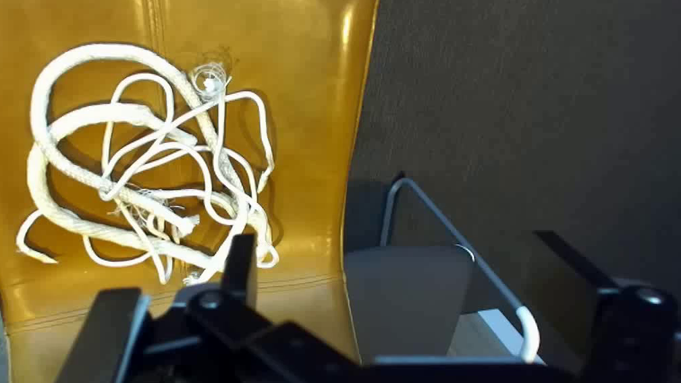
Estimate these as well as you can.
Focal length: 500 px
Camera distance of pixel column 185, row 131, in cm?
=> Approx. 52.5cm.
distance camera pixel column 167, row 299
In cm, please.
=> Approx. 60.4cm.
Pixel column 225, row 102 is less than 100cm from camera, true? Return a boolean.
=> True
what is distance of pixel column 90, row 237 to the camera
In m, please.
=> Approx. 0.550m.
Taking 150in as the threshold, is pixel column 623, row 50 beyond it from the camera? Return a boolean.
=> False
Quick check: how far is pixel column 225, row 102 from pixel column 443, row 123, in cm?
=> Approx. 119.0cm.
